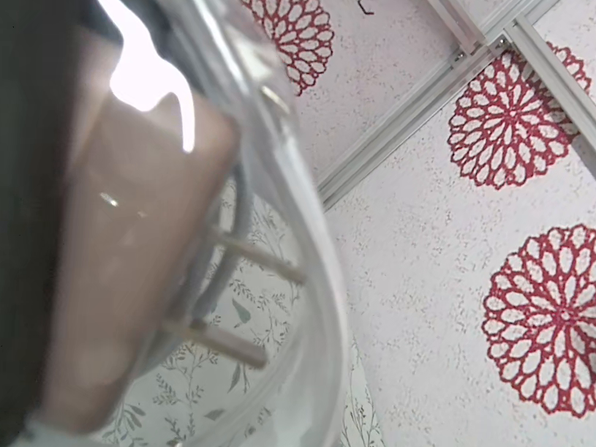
Operator: How much distance separates the camera from the spot at pixel (366, 24)? Reply in plain English.
Robot: About 27.0 inches from the camera.
Operator: Which is more close to camera, the spot at pixel (360, 392) or the spot at pixel (393, 184)? Reply in plain English.
Robot: The spot at pixel (360, 392) is closest.
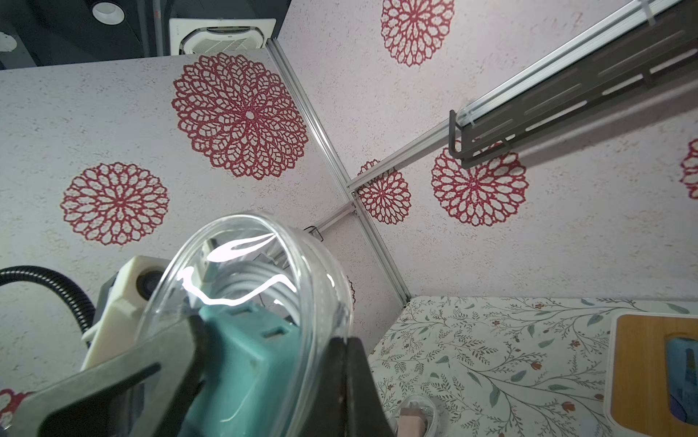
Operator: How much distance separates the camera from the pale pink plug adapter near (409, 421)? Reply in plain English.
Robot: About 16.6 inches from the camera.
Operator: Which is more close to camera, the spot at pixel (460, 47) or the spot at pixel (445, 155)? Reply in plain English.
Robot: The spot at pixel (460, 47) is closest.
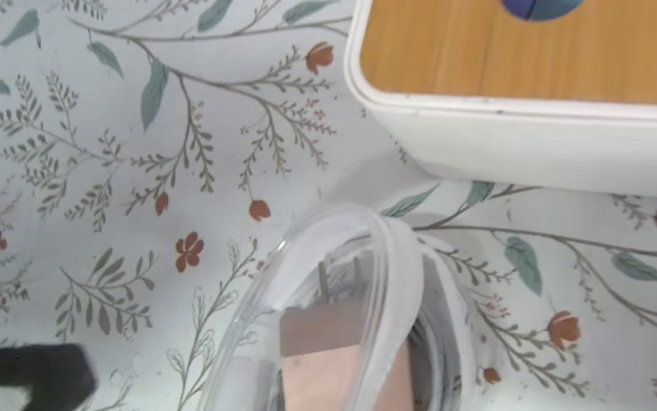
Operator: How much distance separates the camera from the pink adapter near (346, 394)? Reply in plain English.
Robot: About 6.3 inches from the camera.
Operator: Which is more close to camera, the spot at pixel (204, 147) or the spot at pixel (482, 288)? Reply in plain English.
Robot: The spot at pixel (482, 288) is closest.
